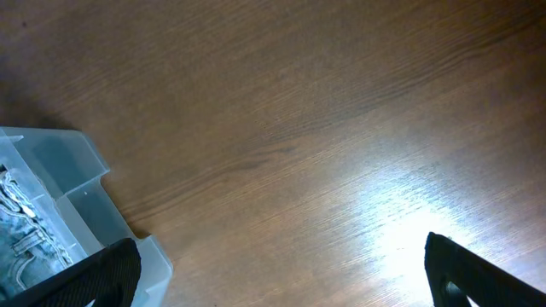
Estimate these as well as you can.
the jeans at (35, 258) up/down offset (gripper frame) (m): down 0.145
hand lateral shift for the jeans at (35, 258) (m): left 0.242
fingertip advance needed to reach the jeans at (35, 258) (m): 0.137
